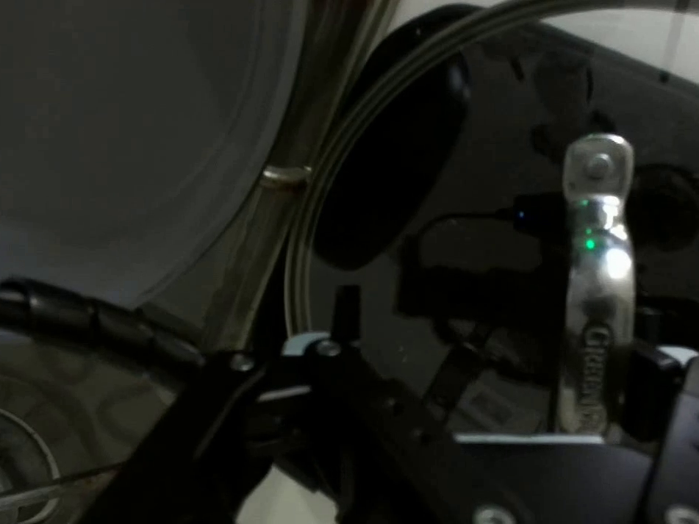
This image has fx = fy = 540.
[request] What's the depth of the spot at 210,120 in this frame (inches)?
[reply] Approx. 6.8 inches.
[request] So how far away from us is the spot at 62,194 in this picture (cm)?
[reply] Approx. 19.6 centimeters.
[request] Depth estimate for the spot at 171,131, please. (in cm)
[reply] Approx. 17.9 centimeters.
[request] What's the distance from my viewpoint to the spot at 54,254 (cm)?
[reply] Approx. 19.2 centimeters.
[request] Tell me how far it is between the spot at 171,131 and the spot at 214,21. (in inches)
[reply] Approx. 1.5 inches.
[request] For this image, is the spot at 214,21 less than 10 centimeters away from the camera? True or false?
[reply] False.
